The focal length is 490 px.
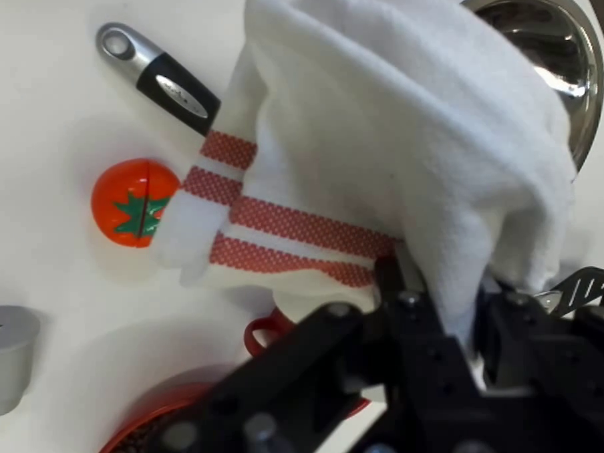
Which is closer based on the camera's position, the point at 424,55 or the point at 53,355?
the point at 424,55

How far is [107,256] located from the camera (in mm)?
374

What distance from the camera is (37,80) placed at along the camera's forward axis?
0.314 meters

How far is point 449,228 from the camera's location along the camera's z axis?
12.9 cm

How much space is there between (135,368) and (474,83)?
38.2 cm

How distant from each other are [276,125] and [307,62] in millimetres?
23

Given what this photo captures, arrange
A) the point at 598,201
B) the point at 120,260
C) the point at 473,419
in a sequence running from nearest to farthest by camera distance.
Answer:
1. the point at 473,419
2. the point at 120,260
3. the point at 598,201

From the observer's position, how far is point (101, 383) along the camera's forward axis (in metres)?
0.414

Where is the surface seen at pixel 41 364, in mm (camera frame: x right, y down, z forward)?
(-196, 104, 390)

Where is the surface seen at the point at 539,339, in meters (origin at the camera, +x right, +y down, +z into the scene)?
(0.050, 0.024, 0.100)

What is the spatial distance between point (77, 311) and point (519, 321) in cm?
34.8

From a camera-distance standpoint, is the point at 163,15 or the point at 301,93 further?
the point at 163,15

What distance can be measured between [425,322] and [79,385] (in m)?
0.372

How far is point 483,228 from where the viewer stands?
130 millimetres

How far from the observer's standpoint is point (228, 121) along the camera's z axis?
6.35 inches

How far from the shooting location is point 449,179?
125mm

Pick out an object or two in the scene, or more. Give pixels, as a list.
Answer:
- bowl [589,68]

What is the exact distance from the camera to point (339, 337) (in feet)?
0.365
